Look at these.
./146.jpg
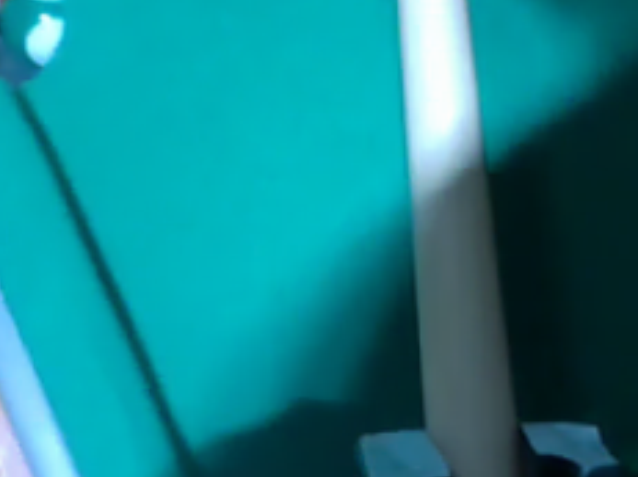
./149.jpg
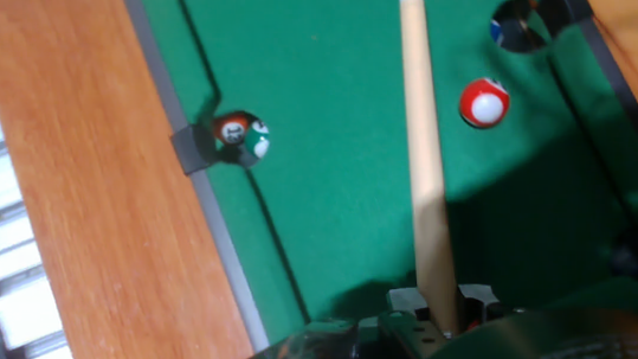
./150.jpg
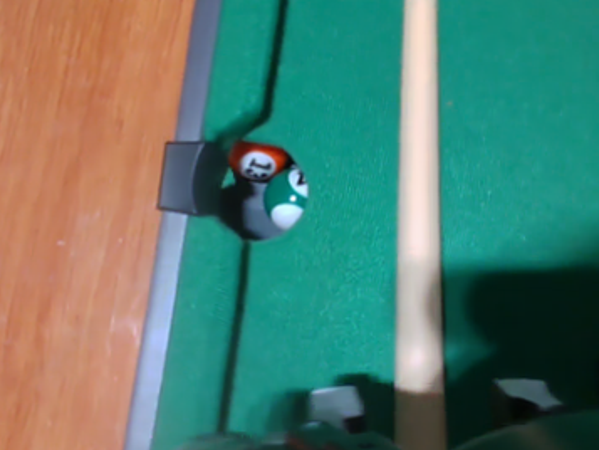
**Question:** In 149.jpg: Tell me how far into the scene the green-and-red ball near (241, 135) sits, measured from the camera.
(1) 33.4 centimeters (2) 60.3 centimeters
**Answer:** (1)

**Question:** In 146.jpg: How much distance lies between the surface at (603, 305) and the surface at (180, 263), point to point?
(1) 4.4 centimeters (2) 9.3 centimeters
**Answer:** (2)

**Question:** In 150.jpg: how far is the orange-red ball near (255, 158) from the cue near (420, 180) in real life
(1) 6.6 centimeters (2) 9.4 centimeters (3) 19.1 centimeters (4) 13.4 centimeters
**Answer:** (1)

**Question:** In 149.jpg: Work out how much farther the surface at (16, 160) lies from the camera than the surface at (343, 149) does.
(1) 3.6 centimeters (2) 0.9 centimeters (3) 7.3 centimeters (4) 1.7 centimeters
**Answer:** (3)

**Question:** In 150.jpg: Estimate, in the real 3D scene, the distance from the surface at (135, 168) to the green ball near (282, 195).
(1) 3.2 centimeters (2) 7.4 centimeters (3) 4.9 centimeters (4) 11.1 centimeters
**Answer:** (2)

